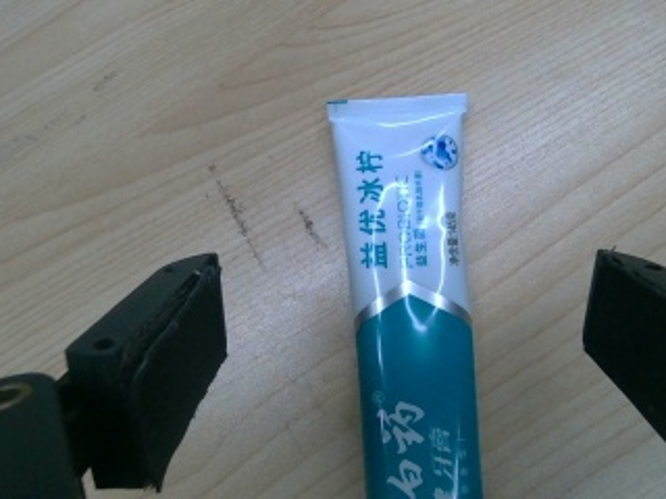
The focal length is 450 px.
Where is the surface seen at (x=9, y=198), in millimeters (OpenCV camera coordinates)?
(-122, -19, 177)

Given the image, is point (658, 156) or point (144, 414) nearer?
point (144, 414)

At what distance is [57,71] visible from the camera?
182 millimetres

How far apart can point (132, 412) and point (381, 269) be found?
82 millimetres

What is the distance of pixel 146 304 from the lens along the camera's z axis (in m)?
0.078

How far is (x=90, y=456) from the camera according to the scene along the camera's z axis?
0.226ft

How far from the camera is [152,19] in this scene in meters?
0.179

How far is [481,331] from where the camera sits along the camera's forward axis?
144mm

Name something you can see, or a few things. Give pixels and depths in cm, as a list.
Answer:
- tube (415, 302): 13.0 cm
- bench (105, 125): 17.5 cm

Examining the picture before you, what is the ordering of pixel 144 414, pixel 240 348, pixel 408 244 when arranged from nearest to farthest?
pixel 144 414
pixel 408 244
pixel 240 348

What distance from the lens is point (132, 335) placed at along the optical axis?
0.225 feet

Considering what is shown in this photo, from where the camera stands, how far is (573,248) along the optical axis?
0.142m

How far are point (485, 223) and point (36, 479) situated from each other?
0.436 feet

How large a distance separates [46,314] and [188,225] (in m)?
0.061

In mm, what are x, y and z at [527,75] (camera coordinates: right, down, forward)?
(68, -60, 153)

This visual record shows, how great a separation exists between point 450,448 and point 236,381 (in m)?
0.073

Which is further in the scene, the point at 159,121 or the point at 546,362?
the point at 159,121

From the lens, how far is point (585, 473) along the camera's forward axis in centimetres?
13.3
